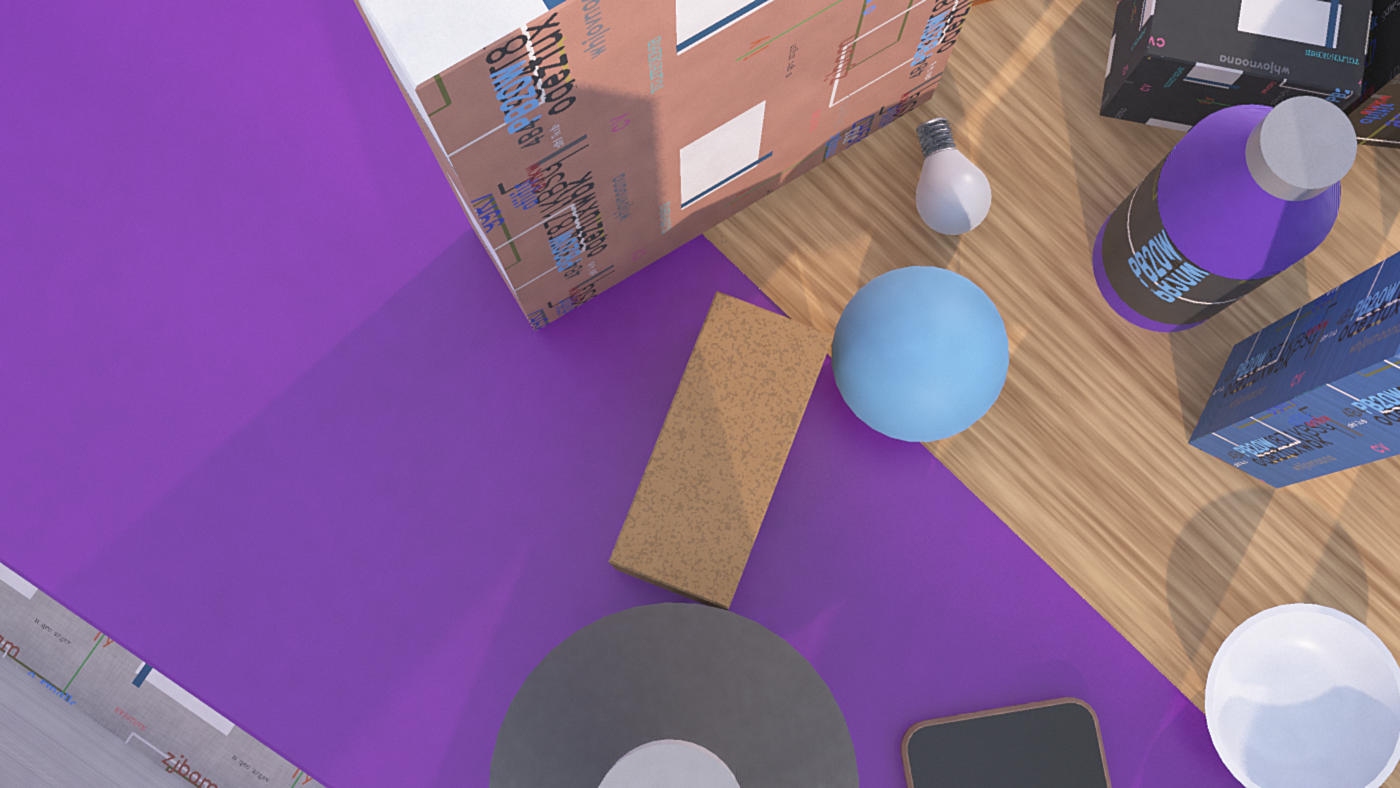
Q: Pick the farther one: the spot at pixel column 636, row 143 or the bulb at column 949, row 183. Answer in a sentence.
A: Comparing how far the spot at pixel column 636, row 143 and the bulb at column 949, row 183 are from the camera, the farther is the bulb at column 949, row 183.
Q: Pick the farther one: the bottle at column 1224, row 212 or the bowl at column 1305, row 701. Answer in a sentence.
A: Comparing how far the bottle at column 1224, row 212 and the bowl at column 1305, row 701 are from the camera, the farther is the bowl.
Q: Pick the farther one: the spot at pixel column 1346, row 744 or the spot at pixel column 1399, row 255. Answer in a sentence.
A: Comparing how far the spot at pixel column 1346, row 744 and the spot at pixel column 1399, row 255 are from the camera, the farther is the spot at pixel column 1346, row 744.
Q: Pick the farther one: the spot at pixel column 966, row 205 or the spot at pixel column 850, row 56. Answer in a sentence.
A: Comparing how far the spot at pixel column 966, row 205 and the spot at pixel column 850, row 56 are from the camera, the farther is the spot at pixel column 966, row 205.
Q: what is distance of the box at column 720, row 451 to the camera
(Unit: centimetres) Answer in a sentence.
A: The box at column 720, row 451 appears at a camera distance of 55.9 cm.
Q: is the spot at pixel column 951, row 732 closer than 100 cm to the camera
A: yes
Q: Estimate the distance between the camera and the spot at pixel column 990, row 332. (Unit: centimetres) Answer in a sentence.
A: The photo places the spot at pixel column 990, row 332 at a depth of 56.2 cm.
